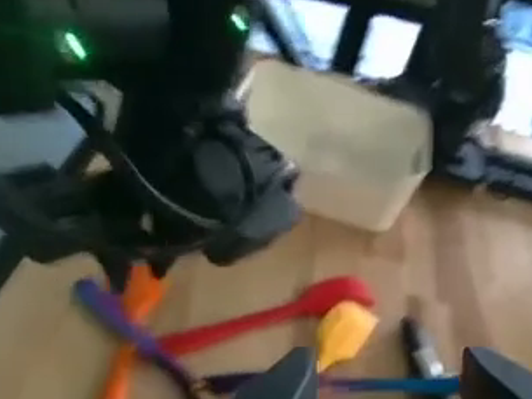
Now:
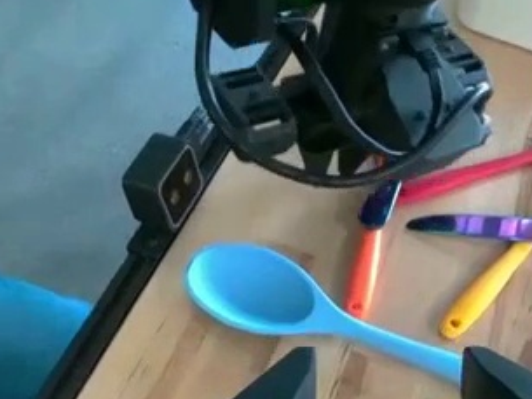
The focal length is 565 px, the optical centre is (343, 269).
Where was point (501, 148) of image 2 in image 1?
[271, 300]
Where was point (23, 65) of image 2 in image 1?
out of view
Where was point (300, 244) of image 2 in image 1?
out of view
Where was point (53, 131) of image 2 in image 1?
out of view
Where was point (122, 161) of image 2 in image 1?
out of view
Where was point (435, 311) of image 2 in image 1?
out of view
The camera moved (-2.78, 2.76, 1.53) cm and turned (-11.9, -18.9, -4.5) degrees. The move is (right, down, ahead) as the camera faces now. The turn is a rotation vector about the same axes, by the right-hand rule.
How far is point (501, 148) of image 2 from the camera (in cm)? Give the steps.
Match in image 1: (271, 300)
Lens distortion: small
Corrected for the turn = (271, 300) rotated by (11.9, 18.9, 4.5) degrees = (463, 182)
Shift in x = 463 - 501 = -38 px
Pixels from centre = 463 - 343 = 120 px
Depth = (focal length * move right - pixels from centre * move ahead) / shift = (565 * (-2.78) - 120 * 1.53) / (-38) = (-1570.7 - 183.6) / (-38) = -1754.3 / (-38) = 46.2 cm
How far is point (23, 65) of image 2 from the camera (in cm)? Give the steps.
Match in image 1: out of view, so can't triangulate
Estimated depth ≈ 159.3 cm
